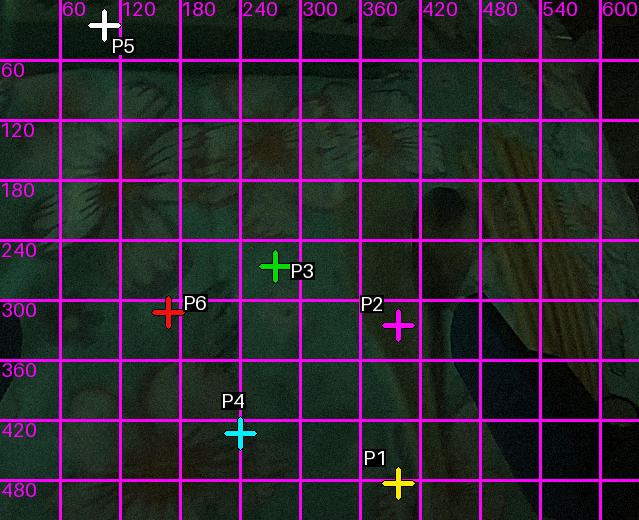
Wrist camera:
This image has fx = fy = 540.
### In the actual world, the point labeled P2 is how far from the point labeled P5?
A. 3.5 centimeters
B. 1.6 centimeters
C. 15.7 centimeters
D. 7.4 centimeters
C

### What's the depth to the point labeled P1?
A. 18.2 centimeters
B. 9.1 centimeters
A

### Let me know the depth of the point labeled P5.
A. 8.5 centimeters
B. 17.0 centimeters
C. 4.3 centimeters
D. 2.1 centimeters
B

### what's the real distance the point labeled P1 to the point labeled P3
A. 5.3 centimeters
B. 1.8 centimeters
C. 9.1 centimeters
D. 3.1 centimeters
C

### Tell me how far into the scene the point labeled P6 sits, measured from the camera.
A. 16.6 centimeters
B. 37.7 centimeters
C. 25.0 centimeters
A

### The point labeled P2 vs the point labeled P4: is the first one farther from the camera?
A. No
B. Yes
B

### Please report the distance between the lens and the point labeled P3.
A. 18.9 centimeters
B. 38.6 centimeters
A

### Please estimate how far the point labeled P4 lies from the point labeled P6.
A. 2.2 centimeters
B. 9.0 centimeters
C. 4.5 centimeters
C

